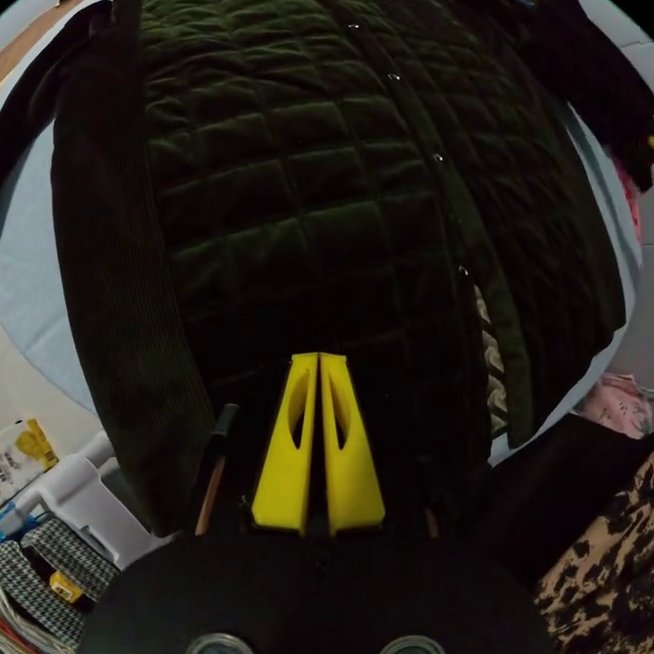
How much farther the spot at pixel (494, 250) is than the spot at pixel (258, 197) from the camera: 3.9 cm.
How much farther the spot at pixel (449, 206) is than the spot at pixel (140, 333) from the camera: 4.6 cm.
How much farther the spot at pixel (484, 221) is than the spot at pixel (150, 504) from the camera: 6.5 cm.
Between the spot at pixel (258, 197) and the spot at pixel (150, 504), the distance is 29.8 cm.
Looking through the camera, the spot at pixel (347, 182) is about 21.7 cm away.
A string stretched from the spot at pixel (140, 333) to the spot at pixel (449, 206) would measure 30.5 cm.
